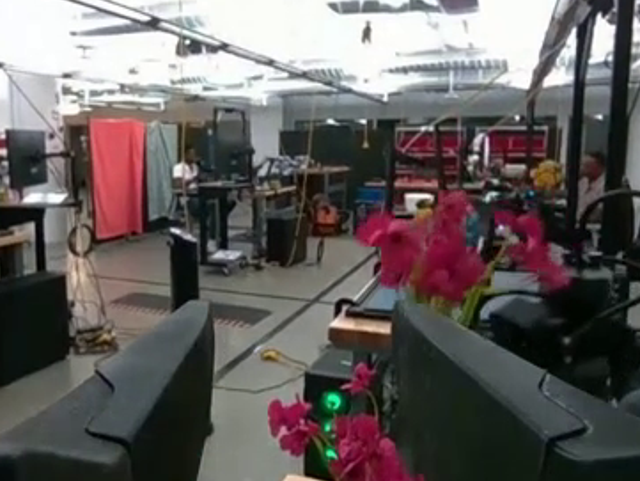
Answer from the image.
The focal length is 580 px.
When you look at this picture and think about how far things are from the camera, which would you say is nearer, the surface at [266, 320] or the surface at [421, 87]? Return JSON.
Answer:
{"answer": "surface at [266, 320]"}
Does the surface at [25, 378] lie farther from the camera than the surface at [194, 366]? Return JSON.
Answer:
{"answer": true}
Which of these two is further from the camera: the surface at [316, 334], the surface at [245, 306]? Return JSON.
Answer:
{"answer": "surface at [245, 306]"}
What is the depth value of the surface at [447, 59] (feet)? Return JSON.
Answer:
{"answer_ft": 18.1}
